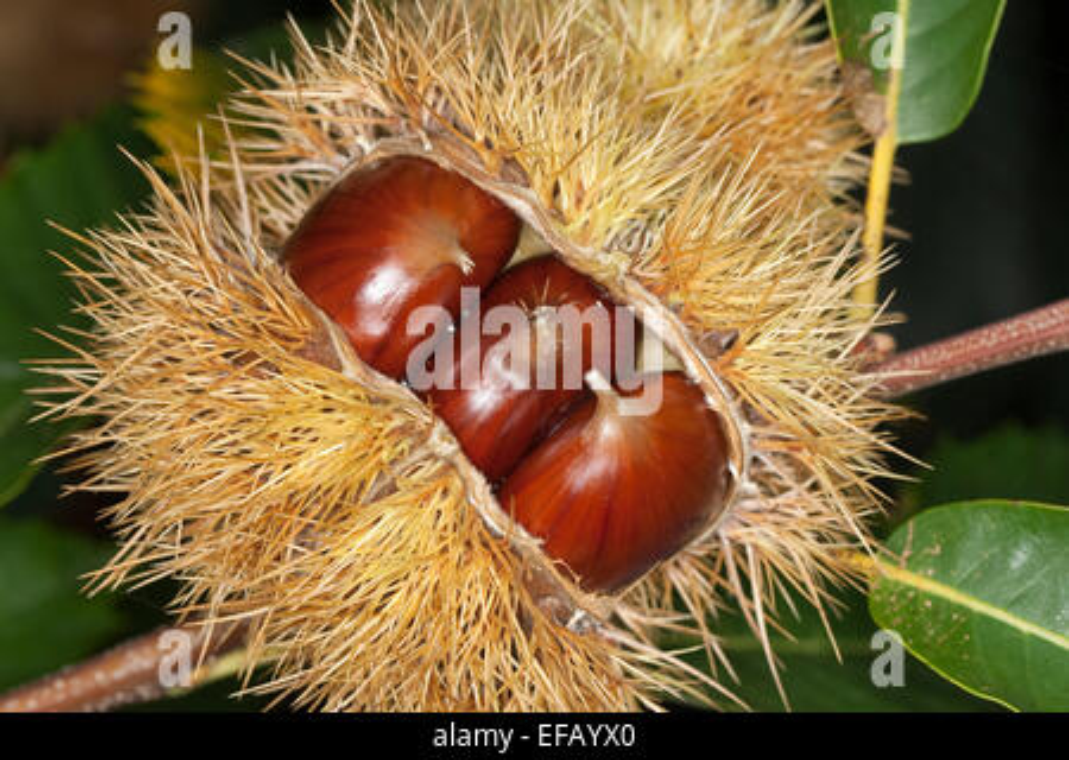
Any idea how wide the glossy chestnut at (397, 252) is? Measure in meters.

0.024 m

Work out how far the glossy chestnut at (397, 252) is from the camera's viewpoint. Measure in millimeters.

198 mm

